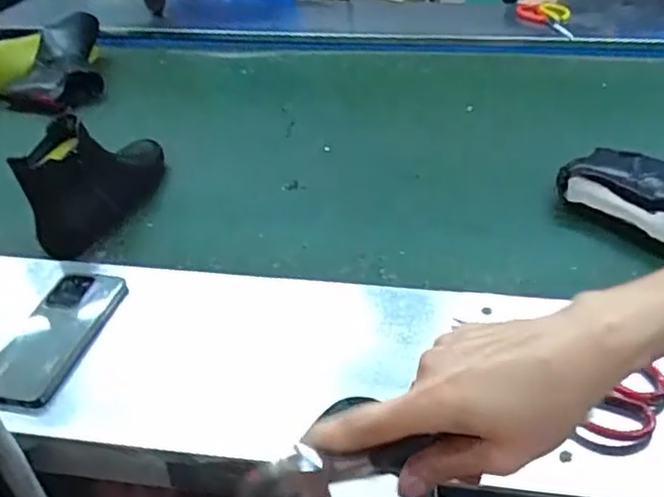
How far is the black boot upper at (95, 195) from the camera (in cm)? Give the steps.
Endpoints: (40, 246), (159, 144)
True size ≈ 21.0 cm
Apparent size = √((159 − 40)² + (246 − 144)²) = 157 px
Focal length ≈ 640 px
Depth = focal length × true size ÷ apparent size = 640 × 21.0 ÷ 157 = 85.6 cm
